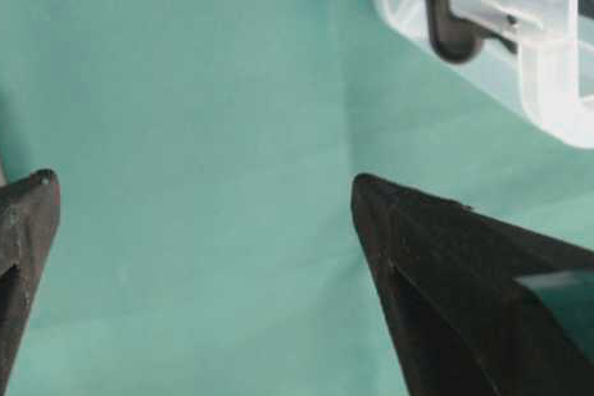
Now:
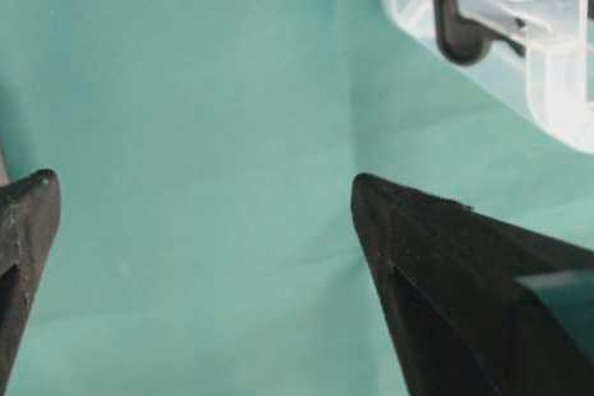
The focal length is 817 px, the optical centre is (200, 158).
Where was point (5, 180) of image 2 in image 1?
[4, 183]
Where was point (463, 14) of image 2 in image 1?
[455, 13]
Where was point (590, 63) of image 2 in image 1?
[582, 59]
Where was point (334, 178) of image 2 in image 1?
[332, 179]
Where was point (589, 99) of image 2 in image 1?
[581, 94]
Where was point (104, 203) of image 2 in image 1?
[102, 207]
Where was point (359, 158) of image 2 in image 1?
[357, 158]
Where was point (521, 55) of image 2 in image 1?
[513, 52]
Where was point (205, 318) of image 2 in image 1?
[205, 321]
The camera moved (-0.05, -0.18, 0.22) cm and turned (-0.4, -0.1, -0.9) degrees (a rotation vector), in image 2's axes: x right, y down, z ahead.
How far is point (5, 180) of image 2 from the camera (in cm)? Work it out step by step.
Same point in image 1: (4, 183)
Lens distortion: small
Corrected for the turn = (4, 183) rotated by (0.4, 0.1, 0.9) degrees = (5, 174)
Shift in y = 174 - 180 = -6 px, too small to triangulate
Depth by eye ≈ 41.4 cm
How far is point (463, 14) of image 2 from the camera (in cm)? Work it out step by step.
Same point in image 1: (455, 13)
Lens distortion: small
Corrected for the turn = (455, 13) rotated by (0.4, 0.1, 0.9) degrees = (459, 11)
Shift in x = 459 - 463 = -4 px, too small to triangulate
Depth by eye ≈ 34.7 cm
